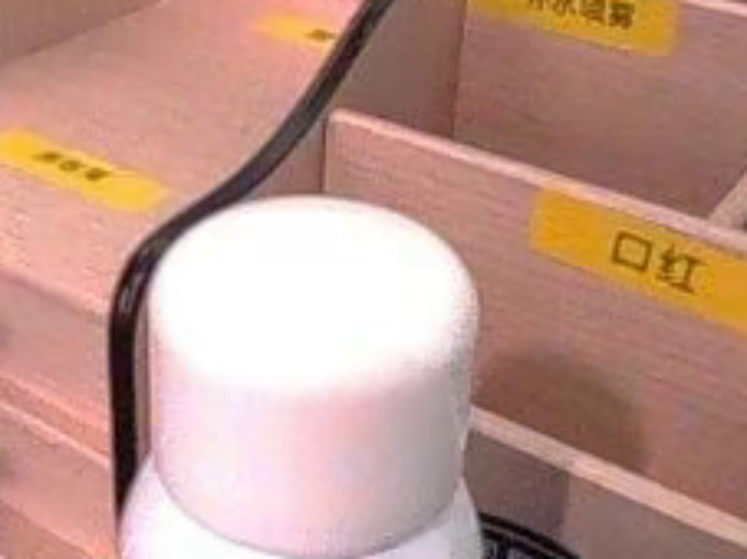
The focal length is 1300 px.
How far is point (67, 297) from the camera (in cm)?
25.4
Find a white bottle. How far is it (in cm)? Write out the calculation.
Location: (301, 534)
Endpoints: (123, 552), (478, 552)
Size in pixels = 478 − 123 = 355 px
Actual size ≈ 3.8 cm
Distance from the camera = focal length × actual size / size in pixels = 1300 × 3.8 / 355 = 13.9 cm
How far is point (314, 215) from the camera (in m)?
0.14
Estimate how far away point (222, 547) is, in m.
0.13
